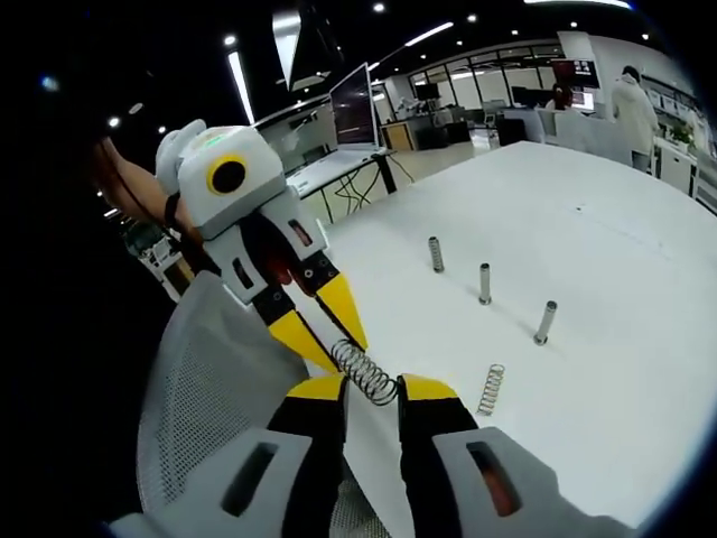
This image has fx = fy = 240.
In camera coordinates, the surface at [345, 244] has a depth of 532 millimeters.
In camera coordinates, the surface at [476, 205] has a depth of 478 millimeters.
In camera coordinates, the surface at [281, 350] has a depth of 333 millimeters.
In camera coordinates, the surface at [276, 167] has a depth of 141 millimeters.
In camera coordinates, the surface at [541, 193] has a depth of 434 millimeters.
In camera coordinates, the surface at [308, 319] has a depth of 371 millimeters.
